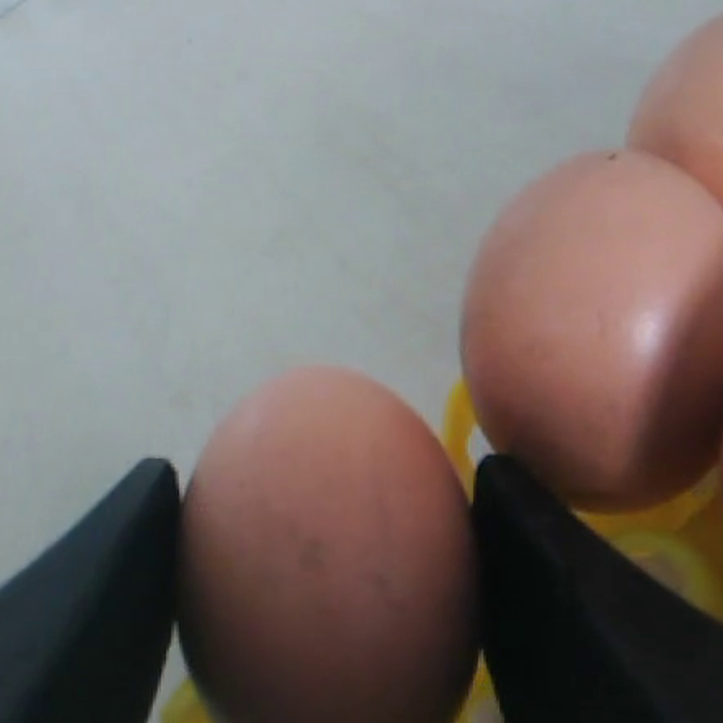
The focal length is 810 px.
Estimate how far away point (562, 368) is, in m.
0.110
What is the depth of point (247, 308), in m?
0.258
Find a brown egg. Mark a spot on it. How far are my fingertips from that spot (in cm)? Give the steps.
Where the fingertips would meet: at (334, 514), depth ≈ 12.0 cm
Brown egg: at (327, 544), depth ≈ 9.3 cm
Ahead = object depth - fingertip depth = 9.3 - 12.0 = -2.7 cm
Right of the fingertips ≈ -0.1 cm
Down from the fingertips ≈ -0.4 cm
Distance = √(ahead² + right² + down²) = √((-2.7)² + (-0.1)² + (-0.4)²) = 2.7 cm
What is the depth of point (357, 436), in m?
0.102
